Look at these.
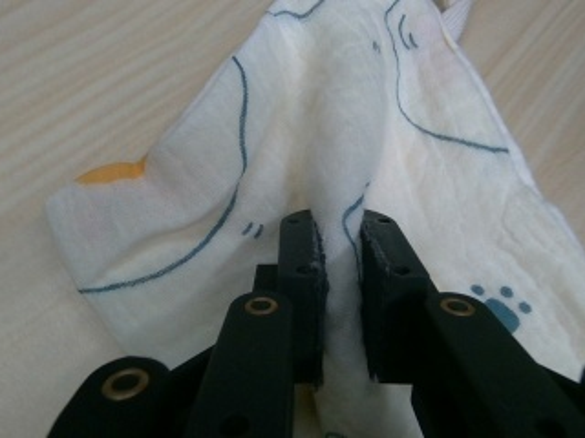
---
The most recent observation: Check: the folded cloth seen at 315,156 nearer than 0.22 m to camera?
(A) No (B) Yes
(B)

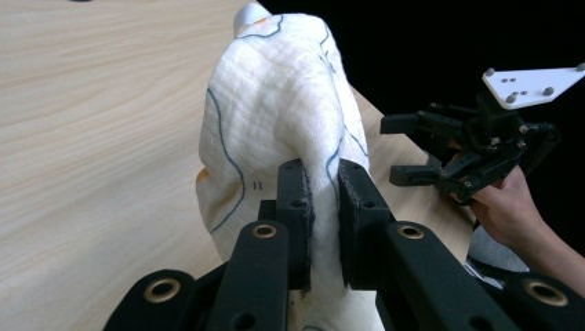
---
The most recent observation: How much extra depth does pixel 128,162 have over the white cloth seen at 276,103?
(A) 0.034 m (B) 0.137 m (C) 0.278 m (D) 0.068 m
(B)

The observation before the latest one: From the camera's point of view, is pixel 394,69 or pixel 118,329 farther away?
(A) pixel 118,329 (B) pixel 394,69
(B)

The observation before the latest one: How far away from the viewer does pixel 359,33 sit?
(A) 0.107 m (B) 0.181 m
(A)

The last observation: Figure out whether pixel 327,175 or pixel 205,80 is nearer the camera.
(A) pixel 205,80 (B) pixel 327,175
(B)

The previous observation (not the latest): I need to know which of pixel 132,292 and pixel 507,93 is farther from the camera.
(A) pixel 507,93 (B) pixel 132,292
(A)

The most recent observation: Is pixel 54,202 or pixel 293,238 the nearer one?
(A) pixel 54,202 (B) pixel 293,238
(B)

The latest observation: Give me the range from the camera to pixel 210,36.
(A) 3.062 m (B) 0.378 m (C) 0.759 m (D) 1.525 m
(B)

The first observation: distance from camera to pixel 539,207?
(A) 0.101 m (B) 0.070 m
(A)

